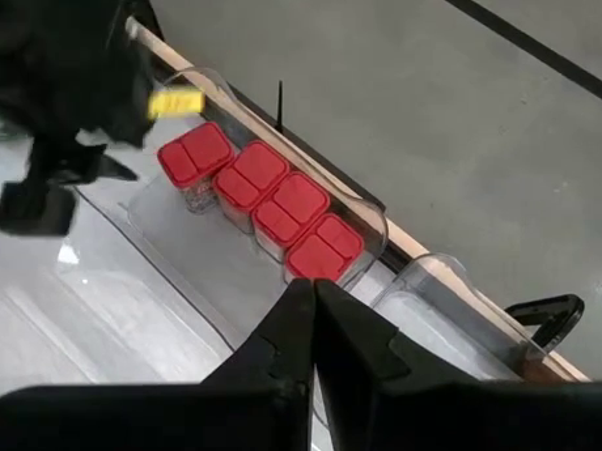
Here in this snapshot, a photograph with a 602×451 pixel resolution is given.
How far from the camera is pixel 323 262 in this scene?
37.2 centimetres

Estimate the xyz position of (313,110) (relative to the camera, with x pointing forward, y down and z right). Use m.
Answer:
(1.526, -0.413, 0.042)

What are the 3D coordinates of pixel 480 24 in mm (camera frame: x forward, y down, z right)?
(1682, -784, 696)

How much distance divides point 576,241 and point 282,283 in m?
1.34

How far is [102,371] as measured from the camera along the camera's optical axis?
1.350ft

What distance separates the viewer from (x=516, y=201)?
145.8 centimetres

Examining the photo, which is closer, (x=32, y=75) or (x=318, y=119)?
(x=32, y=75)

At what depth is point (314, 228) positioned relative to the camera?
1.255 ft

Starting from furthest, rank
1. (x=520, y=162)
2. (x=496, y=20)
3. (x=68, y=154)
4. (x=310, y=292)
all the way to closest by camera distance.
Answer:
1. (x=496, y=20)
2. (x=520, y=162)
3. (x=68, y=154)
4. (x=310, y=292)

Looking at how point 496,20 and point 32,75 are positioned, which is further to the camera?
point 496,20

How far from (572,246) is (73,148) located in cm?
154.6

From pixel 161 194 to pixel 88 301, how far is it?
0.455ft

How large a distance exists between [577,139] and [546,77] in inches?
10.34

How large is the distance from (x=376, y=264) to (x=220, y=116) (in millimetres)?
246

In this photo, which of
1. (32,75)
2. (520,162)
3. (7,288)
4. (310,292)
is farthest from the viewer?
(520,162)

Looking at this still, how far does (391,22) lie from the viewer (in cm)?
166.4

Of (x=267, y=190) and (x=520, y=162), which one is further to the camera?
(x=520, y=162)

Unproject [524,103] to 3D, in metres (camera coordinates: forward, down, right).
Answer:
(1.578, -0.441, 0.804)

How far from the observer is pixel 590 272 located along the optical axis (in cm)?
140.1

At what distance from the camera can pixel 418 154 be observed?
1491mm

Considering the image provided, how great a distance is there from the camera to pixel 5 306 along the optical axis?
42.3 centimetres

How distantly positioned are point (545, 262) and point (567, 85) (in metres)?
0.70

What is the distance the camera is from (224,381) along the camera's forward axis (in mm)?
57
